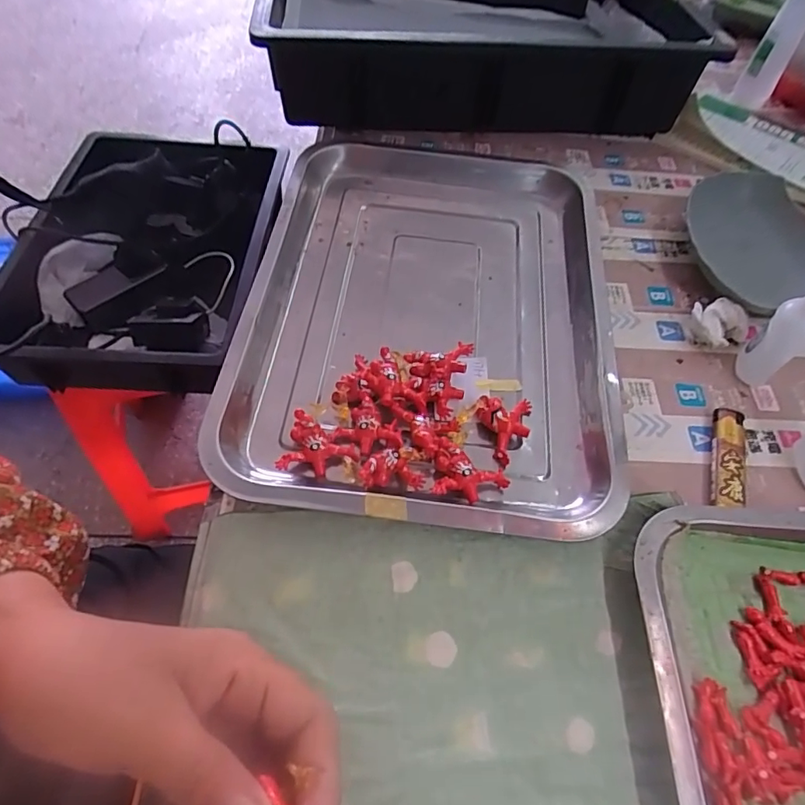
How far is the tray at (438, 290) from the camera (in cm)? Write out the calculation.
Opposite edges: (198, 434), (625, 434)
True size ≈ 32.0 cm
Apparent size = 625 − 198 = 427 px
Focal length ≈ 530 px
Distance = focal length × true size / apparent size = 530 × 32.0 / 427 = 39.7 cm
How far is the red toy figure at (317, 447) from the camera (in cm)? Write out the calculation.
Opposite edges: (289, 432), (359, 458)
True size ≈ 4.6 cm
Apparent size = √((359 − 289)² + (458 − 432)²) = 75 px
Distance = focal length × true size / apparent size = 530 × 4.6 / 75 = 32.5 cm
